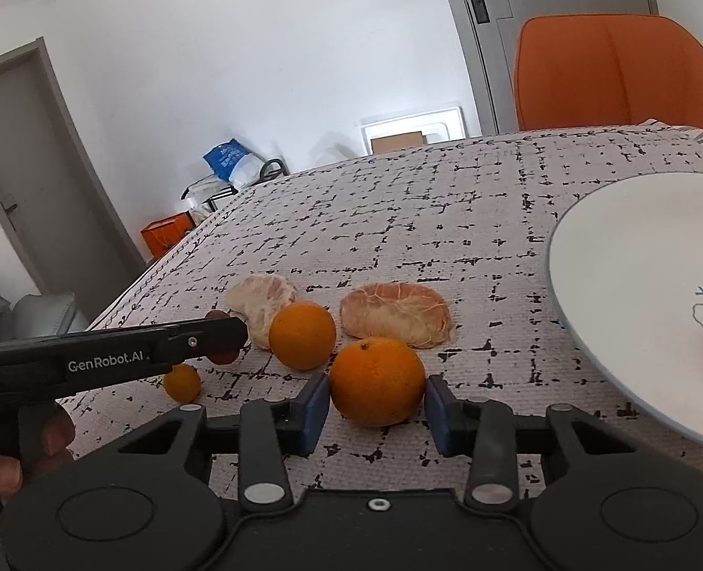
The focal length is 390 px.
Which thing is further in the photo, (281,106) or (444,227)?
(281,106)

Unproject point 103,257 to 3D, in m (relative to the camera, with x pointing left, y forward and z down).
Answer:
(1.749, 2.313, -0.196)

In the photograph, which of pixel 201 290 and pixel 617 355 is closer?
pixel 617 355

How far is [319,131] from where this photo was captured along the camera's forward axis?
5.824 ft

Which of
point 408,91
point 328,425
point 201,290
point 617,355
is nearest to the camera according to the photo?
point 617,355

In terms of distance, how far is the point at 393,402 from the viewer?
0.484 feet

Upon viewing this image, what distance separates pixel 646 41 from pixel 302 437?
0.833 m

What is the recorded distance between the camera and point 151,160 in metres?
2.166

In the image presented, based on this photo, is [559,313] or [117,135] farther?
[117,135]

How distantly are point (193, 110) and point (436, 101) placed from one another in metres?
1.321

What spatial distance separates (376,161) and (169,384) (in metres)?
0.379

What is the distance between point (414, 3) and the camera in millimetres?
1267

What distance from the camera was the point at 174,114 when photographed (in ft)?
6.328

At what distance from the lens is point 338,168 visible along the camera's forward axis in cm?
51.1

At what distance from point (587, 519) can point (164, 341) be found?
15.4 cm

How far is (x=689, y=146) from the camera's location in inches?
10.36

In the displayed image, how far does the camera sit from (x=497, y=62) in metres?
1.297

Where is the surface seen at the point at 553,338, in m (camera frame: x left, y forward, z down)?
(-0.098, 0.169, 0.026)

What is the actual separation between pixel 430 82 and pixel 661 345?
5.296 ft

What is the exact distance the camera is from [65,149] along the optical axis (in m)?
1.979

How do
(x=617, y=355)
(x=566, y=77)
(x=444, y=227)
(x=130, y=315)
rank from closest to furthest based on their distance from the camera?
(x=617, y=355), (x=444, y=227), (x=130, y=315), (x=566, y=77)

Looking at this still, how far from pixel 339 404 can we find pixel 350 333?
2.70 inches

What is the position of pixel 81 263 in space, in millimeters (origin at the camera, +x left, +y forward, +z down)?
(1832, 2159, -148)
